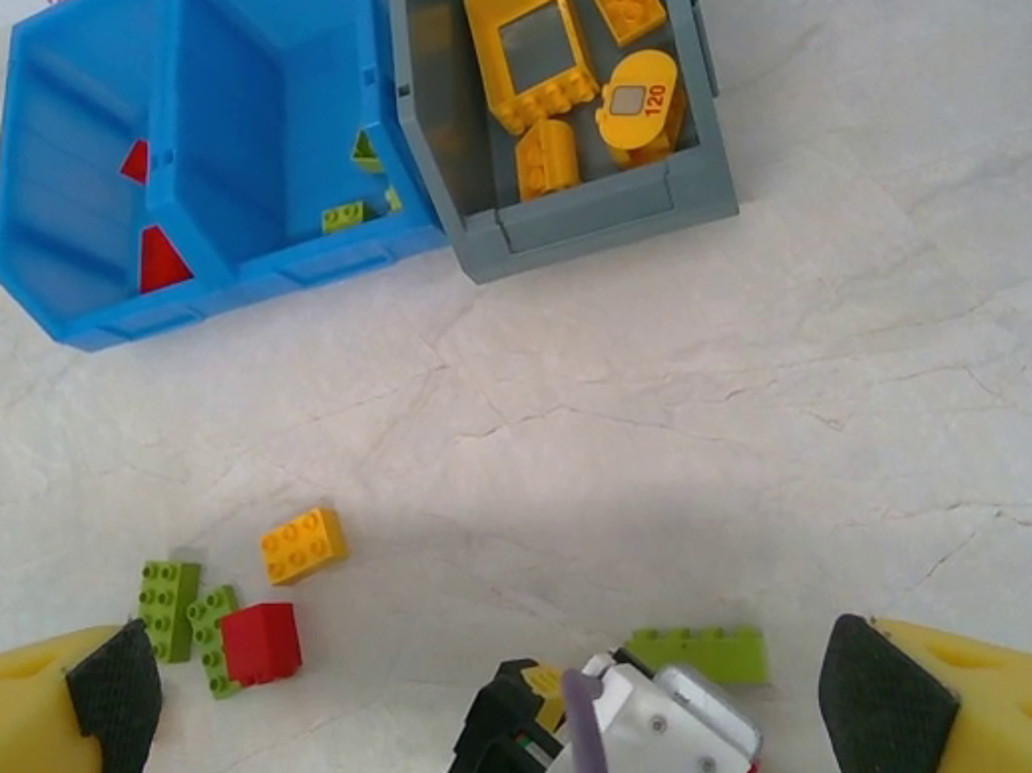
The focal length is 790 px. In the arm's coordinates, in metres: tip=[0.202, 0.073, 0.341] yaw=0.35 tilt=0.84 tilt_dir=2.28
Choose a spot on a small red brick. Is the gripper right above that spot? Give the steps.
Small red brick: pixel (259, 644)
Where the gripper would land: (729, 629)
Error right in the picture ≈ -0.262 m
Error up in the picture ≈ -0.007 m
Picture right, in the arm's axes = (cos(yaw), sin(yaw)) = (cos(0.35), sin(0.35)) = (0.939, 0.343)
Picture up, in the arm's axes = (-sin(yaw), cos(yaw)) = (-0.343, 0.939)
Move = error right × picture right + error up × picture up = -0.262 × (0.939, 0.343) + (-0.007) × (-0.343, 0.939) = (-0.244, -0.096) m
Target = tip + move = (0.202, 0.073) + (-0.244, -0.096) = (-0.042, -0.023) m
Length of the move = √((-0.244)² + (-0.096)²) = 0.262 m
Lined up (within 0.02 m)? 0.262 ≥ 0.02, so no
